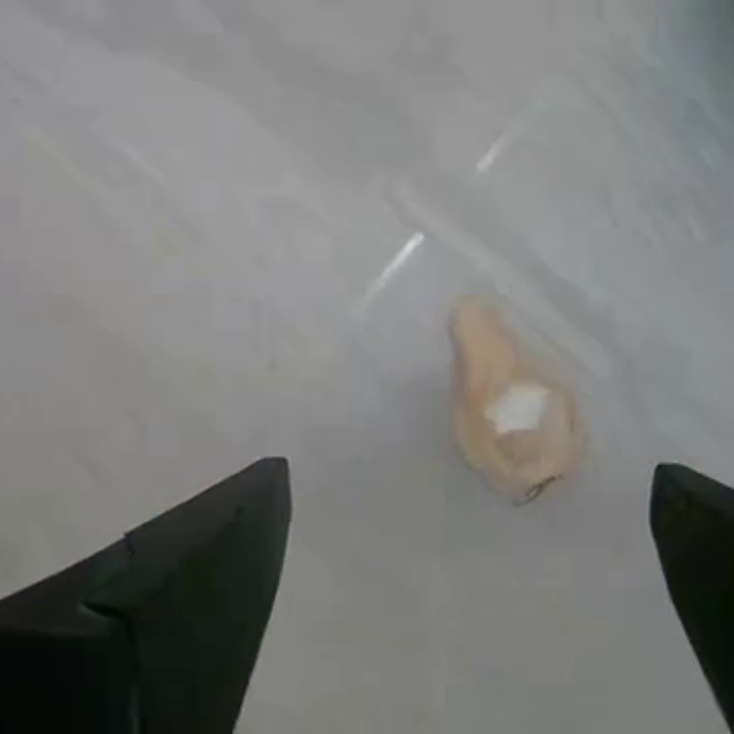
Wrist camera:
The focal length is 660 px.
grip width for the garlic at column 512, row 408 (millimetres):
38
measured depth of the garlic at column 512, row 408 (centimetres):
24.0
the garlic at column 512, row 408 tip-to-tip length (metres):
0.056
